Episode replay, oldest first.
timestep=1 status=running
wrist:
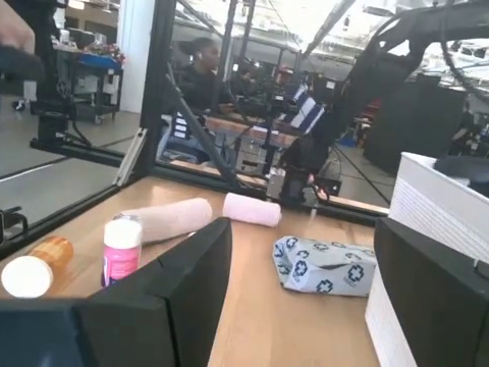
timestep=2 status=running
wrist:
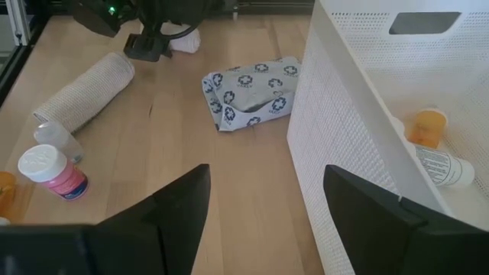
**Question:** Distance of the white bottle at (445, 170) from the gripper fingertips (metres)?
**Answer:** 0.336 meters

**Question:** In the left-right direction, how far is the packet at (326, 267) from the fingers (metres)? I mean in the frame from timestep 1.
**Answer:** right by 0.071 meters

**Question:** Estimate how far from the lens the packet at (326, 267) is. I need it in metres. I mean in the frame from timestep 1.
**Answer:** 0.443 meters

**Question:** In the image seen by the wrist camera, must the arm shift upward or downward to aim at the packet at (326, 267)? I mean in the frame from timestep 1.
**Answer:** down

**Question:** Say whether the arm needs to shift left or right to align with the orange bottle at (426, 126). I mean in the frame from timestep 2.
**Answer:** right

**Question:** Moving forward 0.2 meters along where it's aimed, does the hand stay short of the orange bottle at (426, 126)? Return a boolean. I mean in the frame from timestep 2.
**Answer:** true

